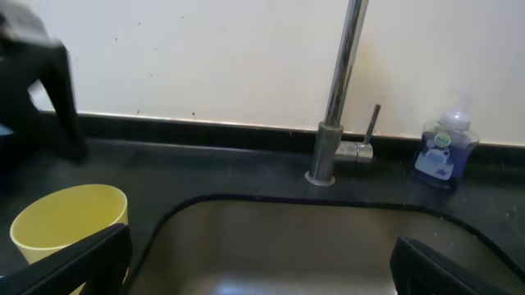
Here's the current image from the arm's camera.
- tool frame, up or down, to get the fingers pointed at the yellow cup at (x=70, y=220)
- down
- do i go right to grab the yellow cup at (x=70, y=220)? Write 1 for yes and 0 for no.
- 0
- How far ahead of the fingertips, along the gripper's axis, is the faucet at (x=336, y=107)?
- 291 mm
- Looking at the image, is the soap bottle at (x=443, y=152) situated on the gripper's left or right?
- right
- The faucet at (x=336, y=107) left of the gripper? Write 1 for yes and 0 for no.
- 0
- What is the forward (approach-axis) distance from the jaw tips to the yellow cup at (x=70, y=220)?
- 113 mm
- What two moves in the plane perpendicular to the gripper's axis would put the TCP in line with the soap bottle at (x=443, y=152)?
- right: 287 mm and down: 130 mm
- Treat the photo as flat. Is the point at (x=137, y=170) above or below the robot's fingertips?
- above
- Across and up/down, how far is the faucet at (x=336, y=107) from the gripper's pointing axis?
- right: 100 mm and down: 49 mm
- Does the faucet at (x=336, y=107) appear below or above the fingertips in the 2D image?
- above
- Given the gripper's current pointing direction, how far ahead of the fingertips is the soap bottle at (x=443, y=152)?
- 313 mm
